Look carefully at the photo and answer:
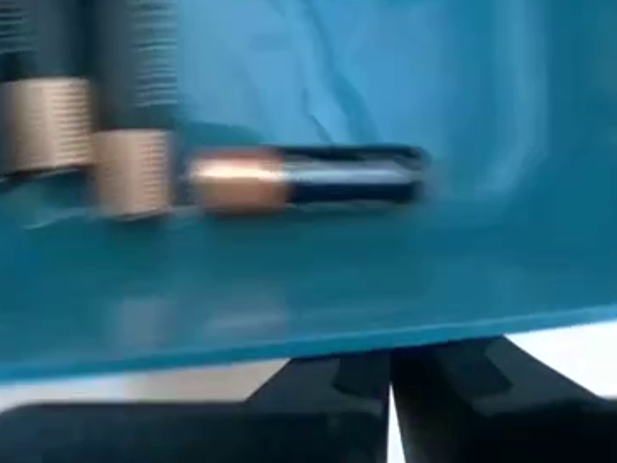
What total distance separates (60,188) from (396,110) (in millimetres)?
82

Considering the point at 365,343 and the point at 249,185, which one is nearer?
the point at 365,343

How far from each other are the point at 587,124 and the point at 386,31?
59 millimetres

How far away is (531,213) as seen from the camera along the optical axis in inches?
5.62

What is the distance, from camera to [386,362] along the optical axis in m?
0.068

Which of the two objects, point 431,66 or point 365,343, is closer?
point 365,343

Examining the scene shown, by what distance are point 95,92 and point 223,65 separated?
0.029 meters

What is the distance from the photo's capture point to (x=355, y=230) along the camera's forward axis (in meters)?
0.135

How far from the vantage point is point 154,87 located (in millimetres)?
119

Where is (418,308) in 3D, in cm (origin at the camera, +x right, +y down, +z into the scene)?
(1.7, 1.2, 8.4)

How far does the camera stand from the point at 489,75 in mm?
143

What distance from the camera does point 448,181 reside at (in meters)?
0.142

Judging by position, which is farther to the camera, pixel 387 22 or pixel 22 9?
pixel 387 22

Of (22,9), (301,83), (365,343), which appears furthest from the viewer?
(301,83)

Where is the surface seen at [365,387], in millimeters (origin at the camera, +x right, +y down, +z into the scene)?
(6, 17, 61)

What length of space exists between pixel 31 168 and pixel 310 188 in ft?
0.191

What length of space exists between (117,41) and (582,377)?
0.498 ft

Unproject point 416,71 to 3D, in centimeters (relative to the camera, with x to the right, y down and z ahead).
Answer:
(2.8, -4.2, 13.9)

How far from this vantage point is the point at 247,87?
13.0 cm

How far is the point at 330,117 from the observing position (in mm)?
135

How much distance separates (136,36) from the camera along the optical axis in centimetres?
11.6

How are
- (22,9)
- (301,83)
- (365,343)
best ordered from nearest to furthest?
1. (365,343)
2. (22,9)
3. (301,83)

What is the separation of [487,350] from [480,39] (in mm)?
100
